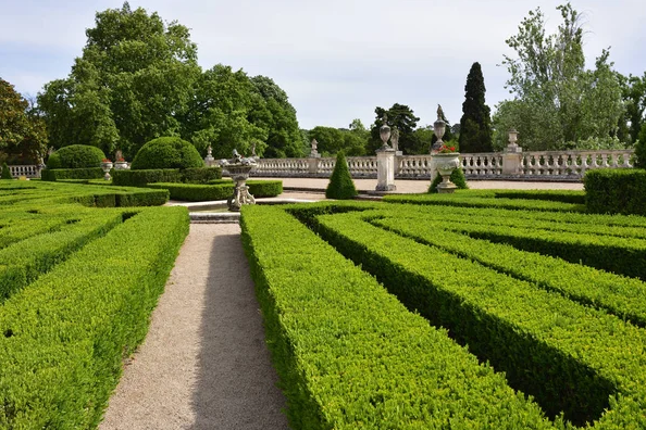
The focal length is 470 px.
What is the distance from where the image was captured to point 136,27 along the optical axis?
139ft

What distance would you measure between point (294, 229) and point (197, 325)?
272cm

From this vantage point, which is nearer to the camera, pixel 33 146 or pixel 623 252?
pixel 623 252

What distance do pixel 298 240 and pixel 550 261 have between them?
3.42m

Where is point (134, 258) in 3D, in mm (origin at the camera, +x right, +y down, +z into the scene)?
(-2386, 557, 5924)

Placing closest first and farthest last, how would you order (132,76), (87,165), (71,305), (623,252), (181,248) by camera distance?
1. (71,305)
2. (623,252)
3. (181,248)
4. (87,165)
5. (132,76)

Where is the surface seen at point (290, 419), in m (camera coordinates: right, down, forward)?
(-0.22, 1.41, 3.23)

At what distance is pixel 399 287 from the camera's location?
16.5 feet

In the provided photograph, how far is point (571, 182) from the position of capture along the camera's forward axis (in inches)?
754

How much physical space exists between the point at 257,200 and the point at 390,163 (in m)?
5.97

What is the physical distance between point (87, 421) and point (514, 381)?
9.97 feet

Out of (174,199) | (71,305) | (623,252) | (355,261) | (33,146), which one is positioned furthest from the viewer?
(33,146)

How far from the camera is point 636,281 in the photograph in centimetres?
411

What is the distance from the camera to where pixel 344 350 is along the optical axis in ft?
10.3

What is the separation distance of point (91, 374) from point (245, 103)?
45.7 metres

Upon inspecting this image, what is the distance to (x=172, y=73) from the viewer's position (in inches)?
1516

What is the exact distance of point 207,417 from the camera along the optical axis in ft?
12.4

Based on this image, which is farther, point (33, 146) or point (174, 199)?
point (33, 146)

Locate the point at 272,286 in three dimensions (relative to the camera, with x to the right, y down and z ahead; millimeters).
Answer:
(-504, 711, 4669)

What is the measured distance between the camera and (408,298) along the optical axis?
4900 mm

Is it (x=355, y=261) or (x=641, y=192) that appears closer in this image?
(x=355, y=261)

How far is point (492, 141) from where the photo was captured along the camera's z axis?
136ft

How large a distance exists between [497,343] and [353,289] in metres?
1.47
